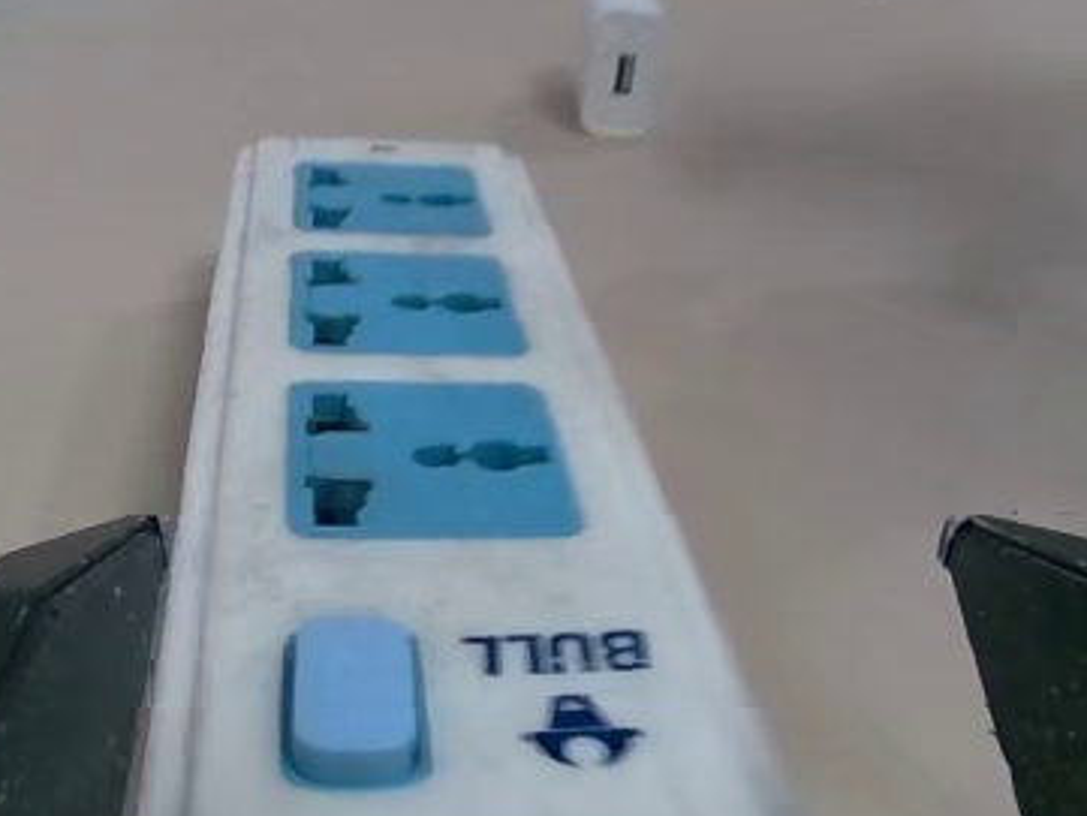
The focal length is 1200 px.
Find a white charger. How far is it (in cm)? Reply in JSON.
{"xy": [624, 7], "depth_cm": 31.9}
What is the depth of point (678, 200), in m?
0.291
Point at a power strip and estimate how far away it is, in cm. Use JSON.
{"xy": [462, 796], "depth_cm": 10.2}
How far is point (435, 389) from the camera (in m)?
0.159
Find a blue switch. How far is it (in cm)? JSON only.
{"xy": [356, 706], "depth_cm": 10.6}
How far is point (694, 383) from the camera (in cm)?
22.0
